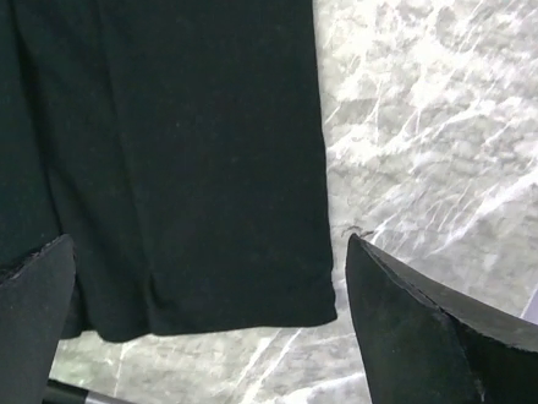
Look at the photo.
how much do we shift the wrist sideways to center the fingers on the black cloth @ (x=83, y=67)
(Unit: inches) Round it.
left by 3 inches
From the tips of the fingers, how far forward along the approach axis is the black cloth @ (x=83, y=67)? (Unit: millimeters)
roughly 125 millimeters
